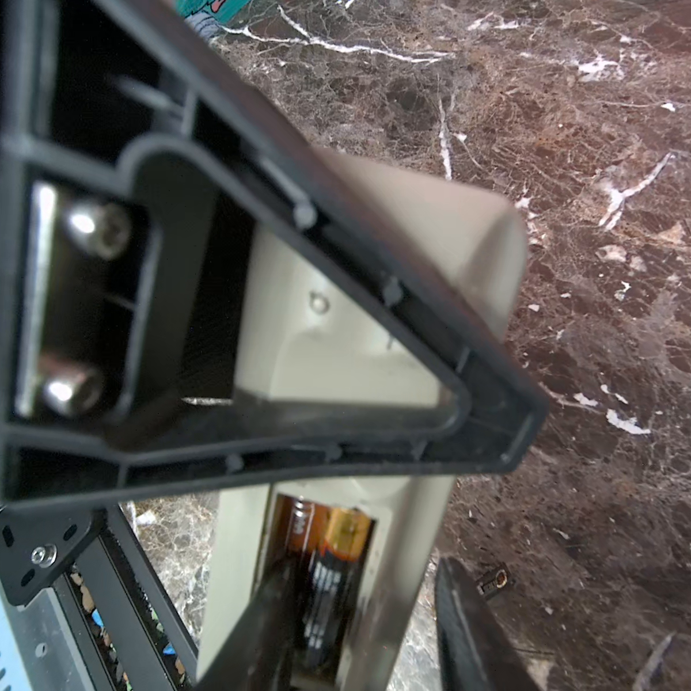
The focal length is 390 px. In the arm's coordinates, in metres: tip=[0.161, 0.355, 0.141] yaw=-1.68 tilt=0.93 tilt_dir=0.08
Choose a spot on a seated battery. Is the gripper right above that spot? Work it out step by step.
Seated battery: at (339, 539)
Spot straight below the gripper: (360, 579)
Error right in the image: about 0.001 m
Error up in the image: about 0.008 m
Image right, in the arm's axes = (cos(yaw), sin(yaw)) = (cos(-1.68), sin(-1.68)) = (-0.109, -0.994)
Image up, in the arm's axes = (-sin(yaw), cos(yaw)) = (0.994, -0.109)
Move = error right * image right + error up * image up = 0.001 * (-0.109, -0.994) + 0.008 * (0.994, -0.109) = (0.008, -0.002) m
Target = tip + move = (0.161, 0.355) + (0.008, -0.002) = (0.169, 0.353) m
Length of the move = sqrt(0.008^2 + (-0.002)^2) = 0.008 m
Lined up (within 0.02 m)? 0.008 < 0.02, so yes
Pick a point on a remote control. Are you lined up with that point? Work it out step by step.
Remote control: at (463, 251)
Spot straight below the gripper: (360, 579)
Error right in the image: about 0.030 m
Error up in the image: about 0.046 m
Image right, in the arm's axes = (cos(yaw), sin(yaw)) = (cos(-1.68), sin(-1.68)) = (-0.109, -0.994)
Image up, in the arm's axes = (-sin(yaw), cos(yaw)) = (0.994, -0.109)
Move = error right * image right + error up * image up = 0.030 * (-0.109, -0.994) + 0.046 * (0.994, -0.109) = (0.042, -0.035) m
Target = tip + move = (0.161, 0.355) + (0.042, -0.035) = (0.203, 0.320) m
Length of the move = sqrt(0.042^2 + (-0.035)^2) = 0.055 m
Lined up (within 0.02 m)? 0.055 >= 0.02, so no
